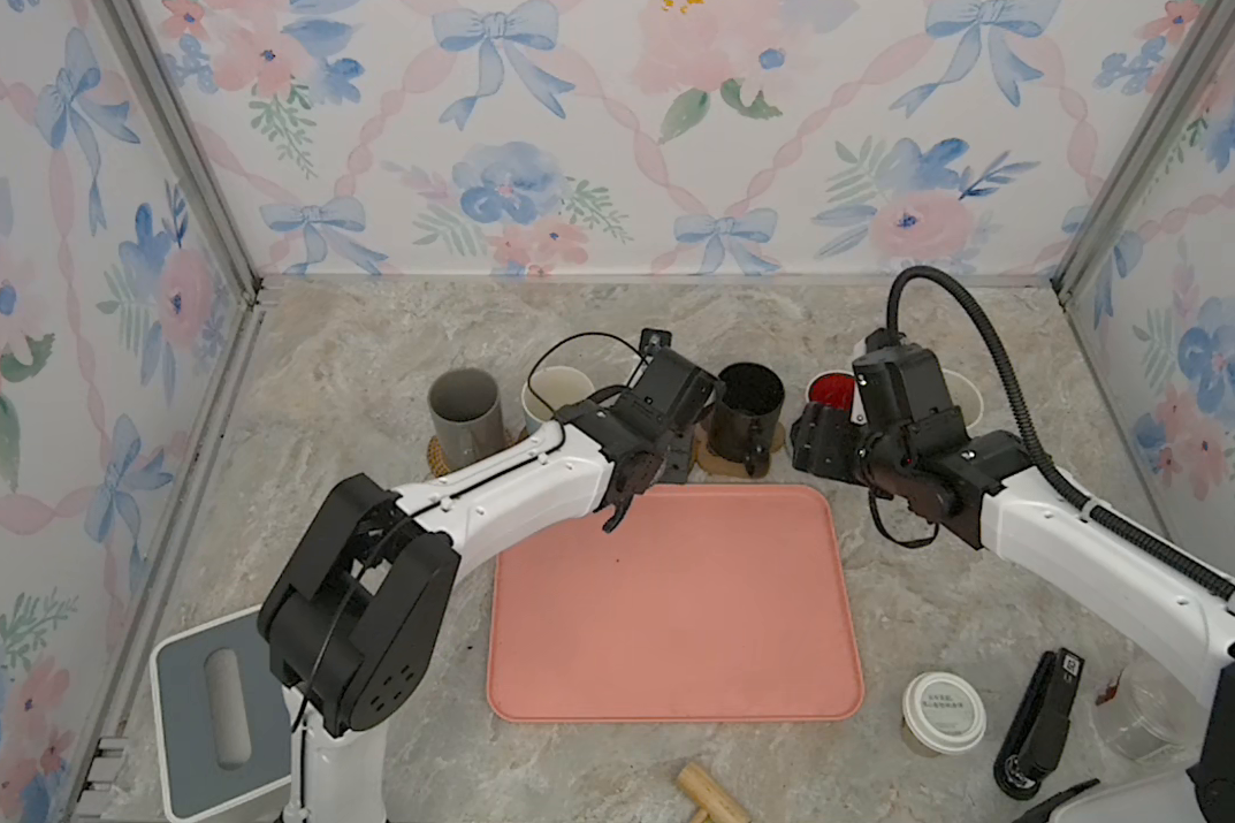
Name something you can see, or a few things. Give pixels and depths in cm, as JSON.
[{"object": "white round lidded jar", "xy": [944, 713], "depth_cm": 79.2}, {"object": "black stapler", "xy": [1033, 748], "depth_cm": 79.5}, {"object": "wooden mallet", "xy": [722, 815], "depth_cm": 78.0}]
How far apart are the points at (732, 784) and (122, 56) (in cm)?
99.7
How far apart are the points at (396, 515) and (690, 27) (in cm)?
69.8
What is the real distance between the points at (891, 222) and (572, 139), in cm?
46.1
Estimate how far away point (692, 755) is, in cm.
83.2
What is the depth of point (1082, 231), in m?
1.19
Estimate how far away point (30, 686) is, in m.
0.80
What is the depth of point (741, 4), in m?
0.95
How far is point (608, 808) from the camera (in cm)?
80.3
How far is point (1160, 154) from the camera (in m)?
1.06
